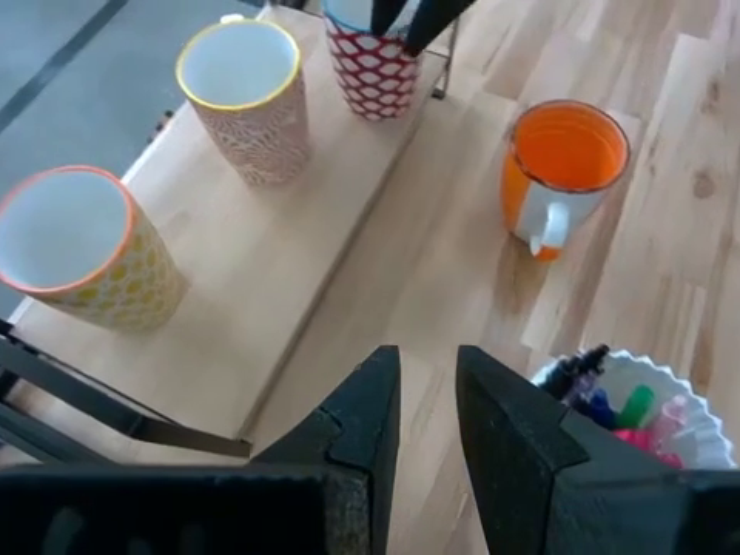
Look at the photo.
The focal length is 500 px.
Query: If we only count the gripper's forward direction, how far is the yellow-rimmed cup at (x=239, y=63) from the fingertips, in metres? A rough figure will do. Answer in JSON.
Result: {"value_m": 0.31}
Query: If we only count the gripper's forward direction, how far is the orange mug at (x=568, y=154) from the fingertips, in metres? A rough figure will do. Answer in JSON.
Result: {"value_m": 0.32}
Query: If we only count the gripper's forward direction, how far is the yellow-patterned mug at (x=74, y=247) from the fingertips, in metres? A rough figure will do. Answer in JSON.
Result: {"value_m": 0.20}
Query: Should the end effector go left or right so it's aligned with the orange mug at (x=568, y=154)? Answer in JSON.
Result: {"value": "right"}
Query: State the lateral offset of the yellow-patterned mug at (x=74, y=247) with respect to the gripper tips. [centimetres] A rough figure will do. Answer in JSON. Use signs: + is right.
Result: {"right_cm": -21}
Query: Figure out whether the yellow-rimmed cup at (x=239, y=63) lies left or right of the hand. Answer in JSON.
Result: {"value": "left"}
